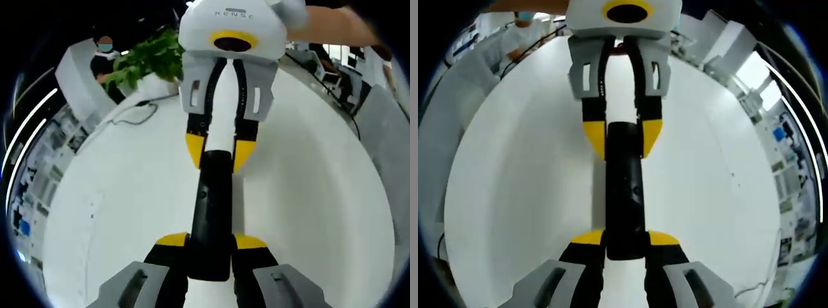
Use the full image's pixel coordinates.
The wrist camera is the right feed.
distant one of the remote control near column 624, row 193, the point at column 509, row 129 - the point at column 509, row 129
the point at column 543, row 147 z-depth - 16.5 cm
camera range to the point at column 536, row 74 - 22.6 cm
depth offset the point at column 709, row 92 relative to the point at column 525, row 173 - 29.2 cm
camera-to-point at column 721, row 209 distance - 20.0 cm
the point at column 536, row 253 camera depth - 10.8 cm
